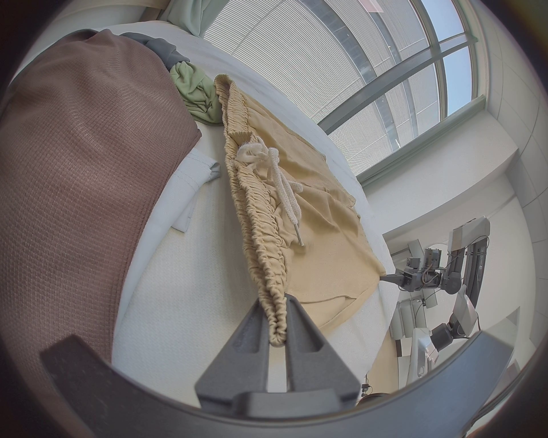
The photo places pixel (x=138, y=205) at a depth of 71 mm.
In this photo, of pixel (x=404, y=180) and pixel (x=183, y=251), the more distant one is pixel (x=404, y=180).
Seen from the camera, of pixel (x=376, y=144) and pixel (x=196, y=301) the further one is pixel (x=376, y=144).
The distance from pixel (x=404, y=180) to pixel (x=220, y=302) is 2360 mm.
The range from the camera to pixel (x=220, y=302) is 100 mm.
The direct distance between pixel (x=159, y=140) and pixel (x=138, y=205) works out to 59 mm.
Relative to the camera, pixel (x=159, y=140) sits at a depth of 91 mm.
